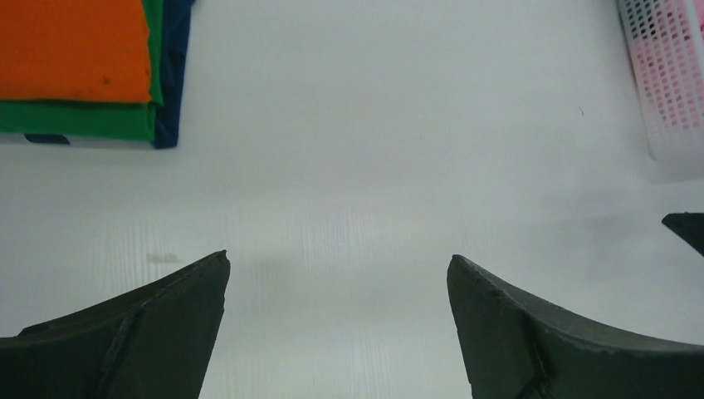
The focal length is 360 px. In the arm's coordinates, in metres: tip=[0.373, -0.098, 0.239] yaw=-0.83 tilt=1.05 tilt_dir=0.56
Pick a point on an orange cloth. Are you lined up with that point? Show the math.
Orange cloth: at (74, 47)
Going straight down, the gripper lands at: (278, 264)
Gap right in the image ~ -0.166 m
Gap up in the image ~ 0.157 m
Image right, in the arm's axes = (cos(yaw), sin(yaw)) = (cos(-0.83), sin(-0.83)) = (0.675, -0.738)
Image up, in the arm's axes = (-sin(yaw), cos(yaw)) = (0.738, 0.675)
Move = gap right * image right + gap up * image up = -0.166 * (0.675, -0.738) + 0.157 * (0.738, 0.675) = (0.004, 0.228) m
Target = tip + move = (0.373, -0.098) + (0.004, 0.228) = (0.377, 0.130) m
Distance to move = sqrt(0.004**2 + 0.228**2) = 0.228 m
Lined up (within 0.02 m)? 0.228 >= 0.02, so no
